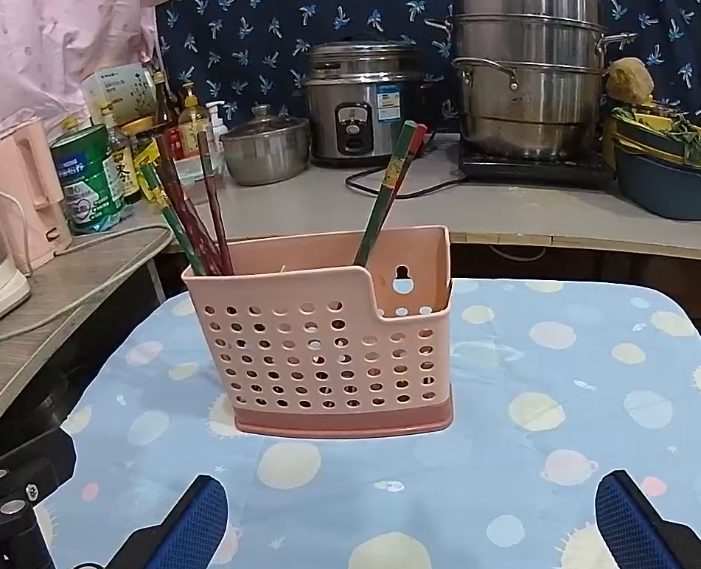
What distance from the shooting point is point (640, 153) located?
0.601 meters

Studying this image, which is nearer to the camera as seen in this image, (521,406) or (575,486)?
(575,486)

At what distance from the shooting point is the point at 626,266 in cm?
68.4

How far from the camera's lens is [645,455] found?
277 millimetres

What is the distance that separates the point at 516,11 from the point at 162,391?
73.9 cm

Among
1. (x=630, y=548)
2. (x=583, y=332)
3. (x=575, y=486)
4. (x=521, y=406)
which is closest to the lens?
(x=630, y=548)

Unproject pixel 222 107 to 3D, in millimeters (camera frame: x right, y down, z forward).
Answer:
(-374, -512, 1215)

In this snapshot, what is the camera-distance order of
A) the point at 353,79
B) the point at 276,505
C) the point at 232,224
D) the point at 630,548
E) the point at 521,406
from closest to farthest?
1. the point at 630,548
2. the point at 276,505
3. the point at 521,406
4. the point at 232,224
5. the point at 353,79

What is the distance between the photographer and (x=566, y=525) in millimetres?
244

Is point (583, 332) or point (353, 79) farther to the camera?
point (353, 79)

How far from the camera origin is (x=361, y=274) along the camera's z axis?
28.6 cm

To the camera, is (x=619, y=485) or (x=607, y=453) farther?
(x=607, y=453)

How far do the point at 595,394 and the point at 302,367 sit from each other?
0.249m

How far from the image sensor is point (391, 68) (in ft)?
2.738

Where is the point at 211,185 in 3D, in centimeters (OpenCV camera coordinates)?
(-11.2, -8.1, 35.1)

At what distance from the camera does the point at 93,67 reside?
3.153 ft

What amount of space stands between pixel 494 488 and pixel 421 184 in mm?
598

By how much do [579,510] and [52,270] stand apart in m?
0.774

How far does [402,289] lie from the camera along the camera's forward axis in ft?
1.172

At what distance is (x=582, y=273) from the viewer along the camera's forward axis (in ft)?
2.245

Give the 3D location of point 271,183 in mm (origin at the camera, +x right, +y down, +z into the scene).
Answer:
(-163, -208, 912)

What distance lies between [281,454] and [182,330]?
0.259 metres

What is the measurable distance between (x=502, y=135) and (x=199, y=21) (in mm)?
909
